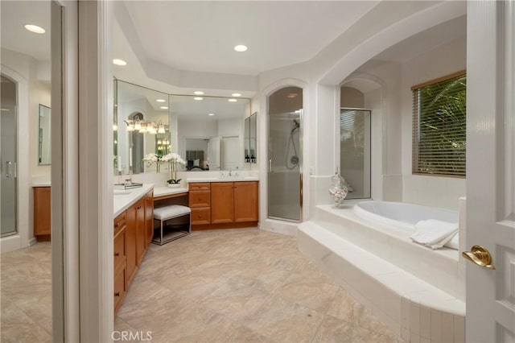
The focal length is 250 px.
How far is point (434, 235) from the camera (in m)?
1.87
